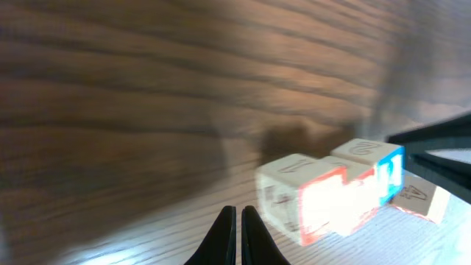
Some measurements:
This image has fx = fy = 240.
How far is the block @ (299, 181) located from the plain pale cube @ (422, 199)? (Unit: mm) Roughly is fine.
165 millimetres.
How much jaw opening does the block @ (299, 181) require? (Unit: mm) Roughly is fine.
36 millimetres.
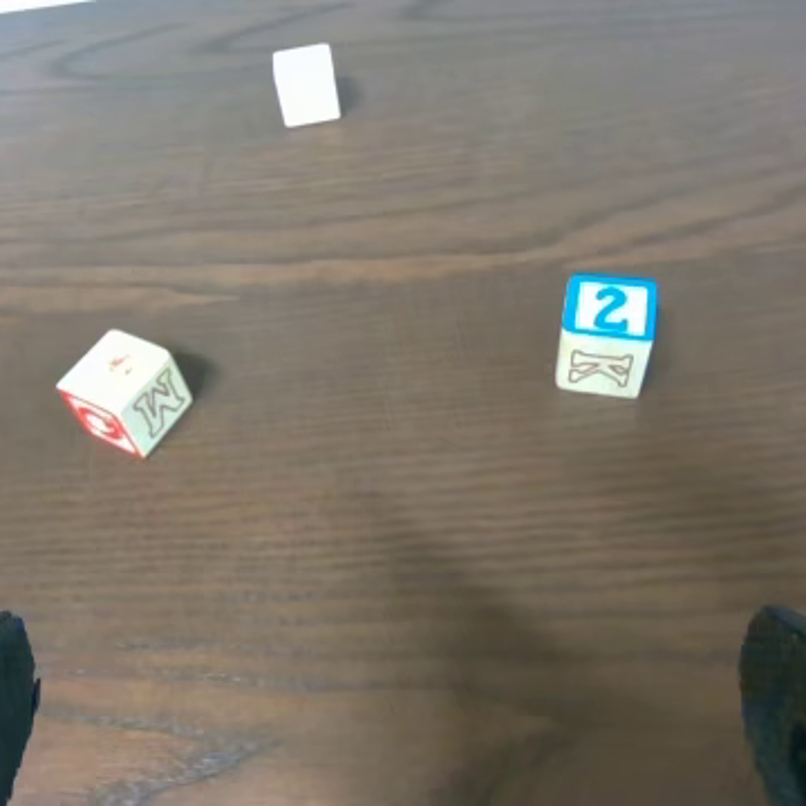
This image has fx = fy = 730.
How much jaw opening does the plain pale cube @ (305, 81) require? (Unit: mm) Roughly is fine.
30 millimetres.
